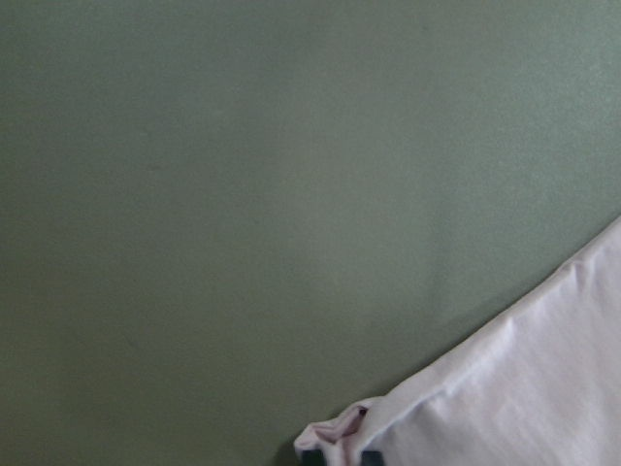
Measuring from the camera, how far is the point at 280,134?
0.589 ft

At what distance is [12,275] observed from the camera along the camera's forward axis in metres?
0.171

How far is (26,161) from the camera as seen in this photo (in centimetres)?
17.8

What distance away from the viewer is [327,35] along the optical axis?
0.610 ft

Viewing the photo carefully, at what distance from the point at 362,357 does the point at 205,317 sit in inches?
2.38

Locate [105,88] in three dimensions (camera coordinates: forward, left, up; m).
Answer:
(0.182, 0.083, 0.059)

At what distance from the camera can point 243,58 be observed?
0.605 ft

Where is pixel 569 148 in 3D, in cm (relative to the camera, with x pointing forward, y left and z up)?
(17.9, -10.3, 3.5)

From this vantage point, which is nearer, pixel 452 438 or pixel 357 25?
pixel 452 438

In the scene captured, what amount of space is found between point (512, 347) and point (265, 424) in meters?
0.095

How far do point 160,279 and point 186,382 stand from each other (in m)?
0.039

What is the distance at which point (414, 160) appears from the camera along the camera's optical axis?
0.178 m

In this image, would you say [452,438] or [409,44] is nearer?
[452,438]

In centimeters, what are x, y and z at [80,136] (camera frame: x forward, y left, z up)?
(17.9, 9.2, 3.9)

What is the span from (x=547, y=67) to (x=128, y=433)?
216mm

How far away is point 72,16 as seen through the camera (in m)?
0.187

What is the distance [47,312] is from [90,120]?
0.076 meters

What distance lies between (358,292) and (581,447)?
96 mm

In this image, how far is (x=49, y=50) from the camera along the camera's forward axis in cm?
18.5

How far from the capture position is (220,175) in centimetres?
17.7
